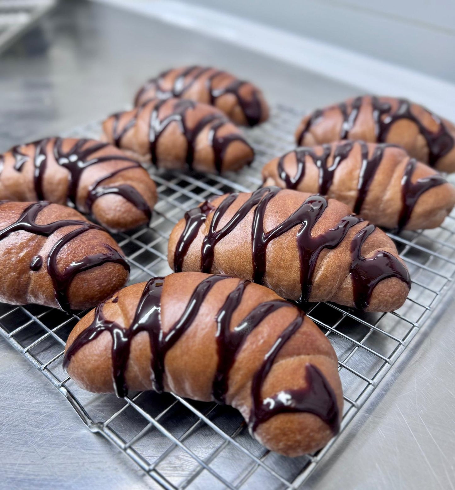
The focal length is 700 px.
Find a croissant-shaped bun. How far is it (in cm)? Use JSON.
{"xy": [214, 354], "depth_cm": 29.7}
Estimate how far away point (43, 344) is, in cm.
34.8
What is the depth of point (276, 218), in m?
0.351
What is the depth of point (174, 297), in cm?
30.9
